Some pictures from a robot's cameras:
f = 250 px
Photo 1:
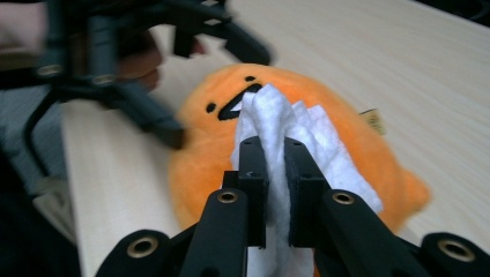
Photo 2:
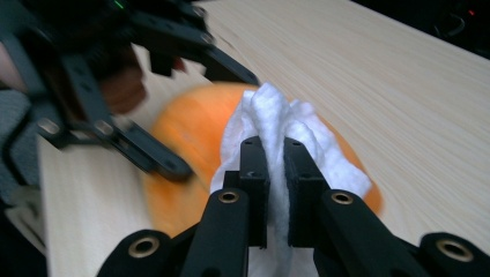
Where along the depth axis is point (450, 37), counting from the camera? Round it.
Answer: Approximately 140 centimetres.
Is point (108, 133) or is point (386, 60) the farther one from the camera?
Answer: Point (386, 60), by depth.
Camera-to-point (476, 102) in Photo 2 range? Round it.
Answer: Maybe 31 centimetres.
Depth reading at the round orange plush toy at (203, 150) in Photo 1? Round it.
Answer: The depth is 13 centimetres.
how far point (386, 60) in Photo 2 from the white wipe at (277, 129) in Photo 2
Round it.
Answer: Estimated: 36 centimetres.
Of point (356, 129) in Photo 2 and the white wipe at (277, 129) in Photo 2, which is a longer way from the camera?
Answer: Point (356, 129) in Photo 2 is farther.
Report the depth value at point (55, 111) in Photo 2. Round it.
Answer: Estimated at 12 centimetres.
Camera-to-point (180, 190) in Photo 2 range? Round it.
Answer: 11 centimetres from the camera.
